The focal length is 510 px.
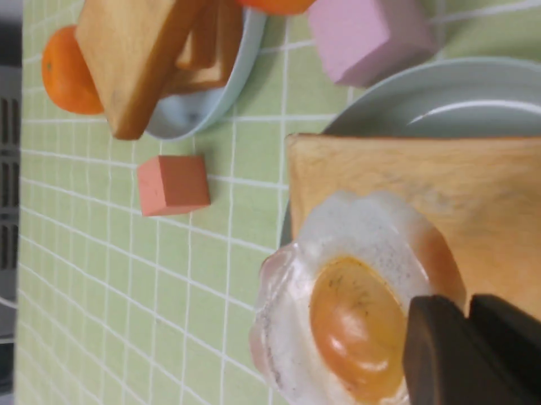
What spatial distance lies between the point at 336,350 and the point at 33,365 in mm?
652

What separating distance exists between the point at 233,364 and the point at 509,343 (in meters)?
0.26

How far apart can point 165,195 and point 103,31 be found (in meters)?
0.12

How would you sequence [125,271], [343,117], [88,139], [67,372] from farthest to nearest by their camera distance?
[67,372] → [88,139] → [125,271] → [343,117]

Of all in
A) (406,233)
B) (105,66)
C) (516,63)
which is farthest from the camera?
(105,66)

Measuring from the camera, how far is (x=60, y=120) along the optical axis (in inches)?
23.18

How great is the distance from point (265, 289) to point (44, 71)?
1.156ft

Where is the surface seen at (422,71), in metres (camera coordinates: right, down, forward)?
(0.059, -0.051, 0.201)

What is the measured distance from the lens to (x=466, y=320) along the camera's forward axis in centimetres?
9.8

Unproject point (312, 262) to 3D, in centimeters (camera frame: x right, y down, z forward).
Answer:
(1.3, 1.9, 16.0)

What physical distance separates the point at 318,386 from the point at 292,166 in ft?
0.35

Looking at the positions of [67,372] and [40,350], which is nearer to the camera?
[67,372]

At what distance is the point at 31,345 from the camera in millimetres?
682

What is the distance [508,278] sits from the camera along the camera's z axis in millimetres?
174

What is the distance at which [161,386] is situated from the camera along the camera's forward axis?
40.7 cm

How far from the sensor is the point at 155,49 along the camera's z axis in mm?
299

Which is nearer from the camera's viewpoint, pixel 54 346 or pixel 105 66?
pixel 105 66

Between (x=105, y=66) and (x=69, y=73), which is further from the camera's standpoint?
(x=69, y=73)

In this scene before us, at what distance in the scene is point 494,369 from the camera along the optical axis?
0.09 metres

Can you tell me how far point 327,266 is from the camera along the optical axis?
15.5 centimetres

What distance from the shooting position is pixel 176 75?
33.2cm

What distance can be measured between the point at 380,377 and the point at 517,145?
0.09 metres

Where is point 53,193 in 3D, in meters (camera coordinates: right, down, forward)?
(-0.262, -0.011, 0.610)
